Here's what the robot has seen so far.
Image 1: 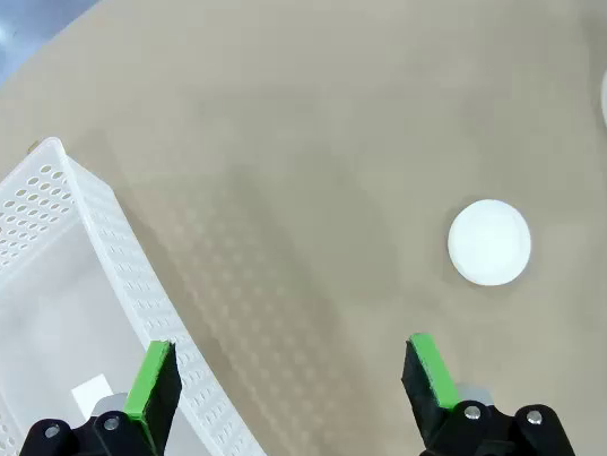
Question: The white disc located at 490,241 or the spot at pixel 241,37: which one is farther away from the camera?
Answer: spot at pixel 241,37

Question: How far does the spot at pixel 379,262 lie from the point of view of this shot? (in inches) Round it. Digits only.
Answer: 10

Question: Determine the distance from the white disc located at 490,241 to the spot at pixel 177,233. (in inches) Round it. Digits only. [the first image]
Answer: 8

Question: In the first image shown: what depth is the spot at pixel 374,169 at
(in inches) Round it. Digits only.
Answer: 10

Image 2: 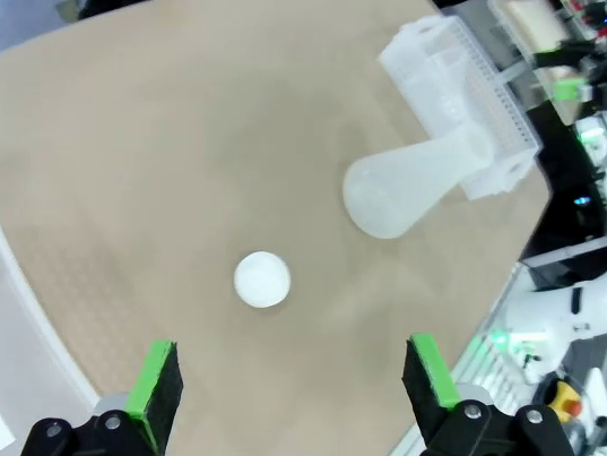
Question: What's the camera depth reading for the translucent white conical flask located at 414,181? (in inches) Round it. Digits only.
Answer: 17

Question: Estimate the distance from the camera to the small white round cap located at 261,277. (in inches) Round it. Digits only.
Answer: 15

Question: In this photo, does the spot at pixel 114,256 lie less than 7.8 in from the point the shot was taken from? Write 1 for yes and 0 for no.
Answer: 0

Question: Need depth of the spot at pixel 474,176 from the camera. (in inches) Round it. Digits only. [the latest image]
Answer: 23

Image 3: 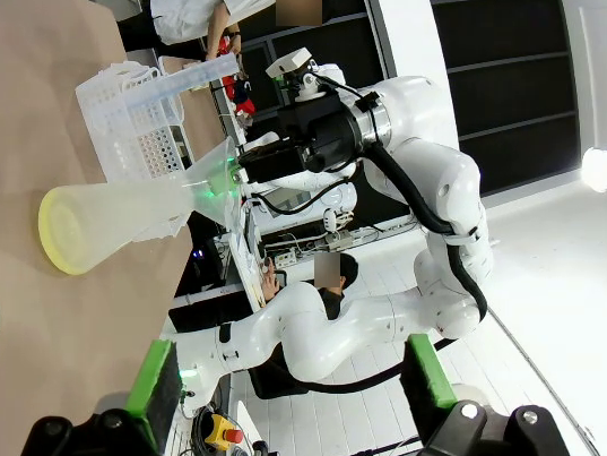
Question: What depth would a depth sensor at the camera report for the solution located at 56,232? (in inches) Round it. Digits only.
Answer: 15

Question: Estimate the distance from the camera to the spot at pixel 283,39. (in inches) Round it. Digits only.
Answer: 166

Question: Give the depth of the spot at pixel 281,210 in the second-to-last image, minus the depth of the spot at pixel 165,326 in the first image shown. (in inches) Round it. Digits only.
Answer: 8

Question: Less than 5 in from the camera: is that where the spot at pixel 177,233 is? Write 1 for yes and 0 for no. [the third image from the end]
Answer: 0

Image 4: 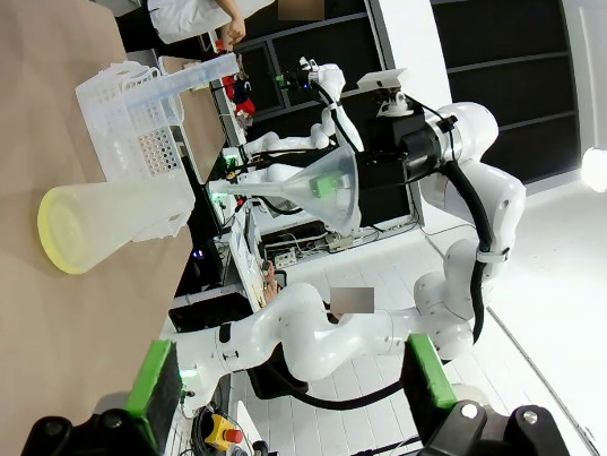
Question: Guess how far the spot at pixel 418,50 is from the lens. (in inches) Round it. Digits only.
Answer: 163

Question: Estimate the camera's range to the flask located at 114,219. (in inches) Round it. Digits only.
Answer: 16

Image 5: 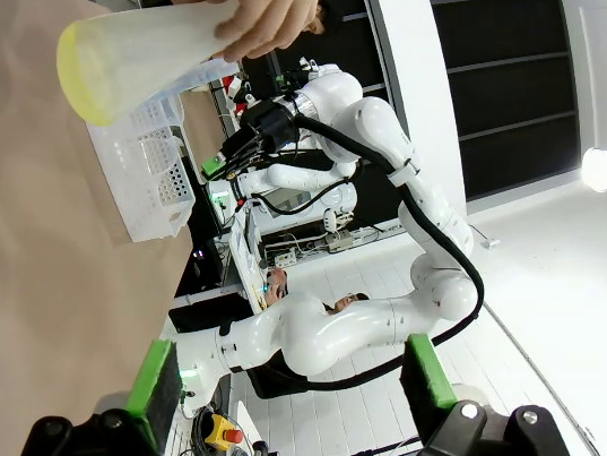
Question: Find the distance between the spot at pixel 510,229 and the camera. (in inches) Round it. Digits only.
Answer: 179

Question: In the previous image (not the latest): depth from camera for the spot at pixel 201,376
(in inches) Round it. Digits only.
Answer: 33

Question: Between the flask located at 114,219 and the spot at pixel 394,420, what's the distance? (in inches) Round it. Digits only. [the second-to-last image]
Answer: 114

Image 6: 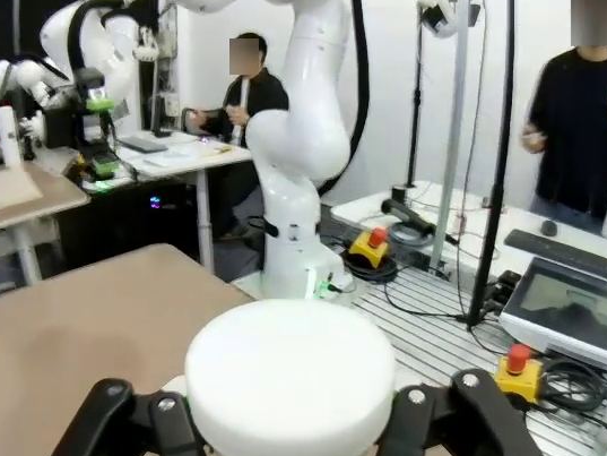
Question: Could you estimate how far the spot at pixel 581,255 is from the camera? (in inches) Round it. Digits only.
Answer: 38

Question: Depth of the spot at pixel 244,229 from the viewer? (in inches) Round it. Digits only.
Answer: 115

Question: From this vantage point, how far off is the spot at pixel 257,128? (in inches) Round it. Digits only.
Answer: 30

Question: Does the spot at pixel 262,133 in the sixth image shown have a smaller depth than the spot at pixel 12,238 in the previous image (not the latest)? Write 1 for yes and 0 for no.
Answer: 0

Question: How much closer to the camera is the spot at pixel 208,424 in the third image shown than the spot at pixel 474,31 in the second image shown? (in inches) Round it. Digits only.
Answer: 75

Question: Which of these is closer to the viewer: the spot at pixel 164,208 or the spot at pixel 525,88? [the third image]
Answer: spot at pixel 164,208

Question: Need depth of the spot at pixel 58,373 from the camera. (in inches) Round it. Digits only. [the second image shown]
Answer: 11

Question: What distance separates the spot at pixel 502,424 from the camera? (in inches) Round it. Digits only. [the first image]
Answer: 4

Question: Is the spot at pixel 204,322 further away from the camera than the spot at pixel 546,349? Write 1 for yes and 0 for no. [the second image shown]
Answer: 0

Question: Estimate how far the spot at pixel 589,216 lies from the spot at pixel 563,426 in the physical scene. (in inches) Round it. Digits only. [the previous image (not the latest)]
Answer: 124

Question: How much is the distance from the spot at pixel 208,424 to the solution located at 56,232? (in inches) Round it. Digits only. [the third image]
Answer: 29

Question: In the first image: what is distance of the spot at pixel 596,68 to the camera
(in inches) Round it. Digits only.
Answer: 10

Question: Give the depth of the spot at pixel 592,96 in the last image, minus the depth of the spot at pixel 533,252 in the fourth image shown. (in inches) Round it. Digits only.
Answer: -114

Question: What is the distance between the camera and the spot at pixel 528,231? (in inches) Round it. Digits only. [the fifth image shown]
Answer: 173

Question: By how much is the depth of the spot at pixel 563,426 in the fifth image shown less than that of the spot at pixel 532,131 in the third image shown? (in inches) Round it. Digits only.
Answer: 105

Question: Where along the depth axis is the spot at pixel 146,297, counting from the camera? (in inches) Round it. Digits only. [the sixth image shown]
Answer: 25

